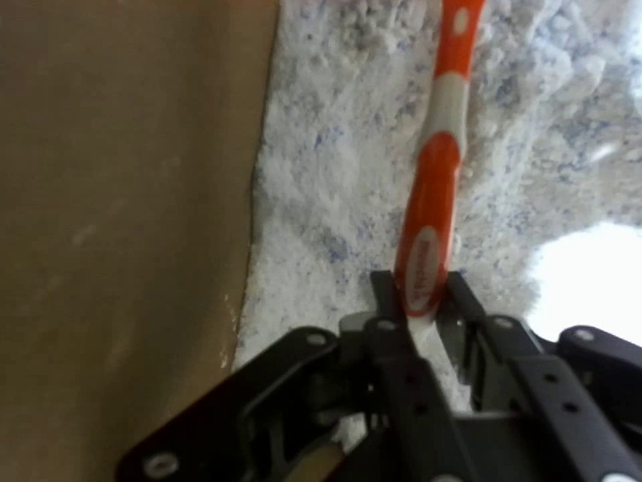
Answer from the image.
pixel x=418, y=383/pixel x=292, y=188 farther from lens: pixel x=292, y=188
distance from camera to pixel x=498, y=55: 155 mm
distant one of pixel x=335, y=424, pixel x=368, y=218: pixel x=368, y=218
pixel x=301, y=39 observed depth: 161 mm
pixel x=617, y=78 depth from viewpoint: 160 mm
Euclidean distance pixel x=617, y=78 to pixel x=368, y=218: 94 mm
